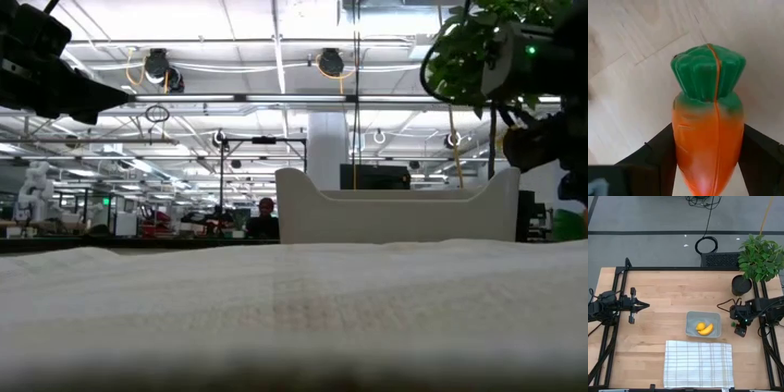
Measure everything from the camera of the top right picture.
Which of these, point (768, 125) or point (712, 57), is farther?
point (768, 125)

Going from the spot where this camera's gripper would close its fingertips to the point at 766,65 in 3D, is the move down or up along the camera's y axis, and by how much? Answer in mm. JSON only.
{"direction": "up", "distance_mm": 36}

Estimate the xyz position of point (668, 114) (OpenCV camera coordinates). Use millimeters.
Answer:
(-12, 11, 124)

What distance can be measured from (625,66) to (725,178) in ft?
0.310

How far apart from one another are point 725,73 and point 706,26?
1.69 inches

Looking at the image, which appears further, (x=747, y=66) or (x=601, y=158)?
(x=601, y=158)

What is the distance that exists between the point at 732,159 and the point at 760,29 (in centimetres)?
6.7

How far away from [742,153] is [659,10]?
9.2 cm

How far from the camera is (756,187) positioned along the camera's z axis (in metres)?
0.075

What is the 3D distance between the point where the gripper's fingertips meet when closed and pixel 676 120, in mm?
37

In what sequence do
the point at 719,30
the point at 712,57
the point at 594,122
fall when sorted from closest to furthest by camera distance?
the point at 712,57, the point at 719,30, the point at 594,122

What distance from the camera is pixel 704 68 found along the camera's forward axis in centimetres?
6.7

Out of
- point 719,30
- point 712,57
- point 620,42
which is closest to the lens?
point 712,57

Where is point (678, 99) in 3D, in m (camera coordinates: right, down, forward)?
(-0.003, 0.001, 0.079)

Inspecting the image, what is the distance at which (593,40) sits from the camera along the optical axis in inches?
4.88

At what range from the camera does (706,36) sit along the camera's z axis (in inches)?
3.95

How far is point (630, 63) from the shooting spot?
121 millimetres

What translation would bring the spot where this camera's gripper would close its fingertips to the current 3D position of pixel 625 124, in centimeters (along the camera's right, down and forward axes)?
(-6.0, 0.2, 2.9)

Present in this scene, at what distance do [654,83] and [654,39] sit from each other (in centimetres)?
2.8

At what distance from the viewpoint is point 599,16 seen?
117mm

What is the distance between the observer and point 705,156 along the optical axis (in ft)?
0.247

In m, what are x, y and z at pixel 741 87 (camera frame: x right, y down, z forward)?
(0.033, -0.007, 0.103)

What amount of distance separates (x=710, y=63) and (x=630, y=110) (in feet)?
0.282

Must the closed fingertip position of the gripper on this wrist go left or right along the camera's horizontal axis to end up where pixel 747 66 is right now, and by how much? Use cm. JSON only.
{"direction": "right", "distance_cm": 2.2}

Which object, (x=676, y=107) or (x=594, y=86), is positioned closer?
(x=676, y=107)

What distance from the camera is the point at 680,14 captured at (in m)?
0.101

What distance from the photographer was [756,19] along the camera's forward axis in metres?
0.090
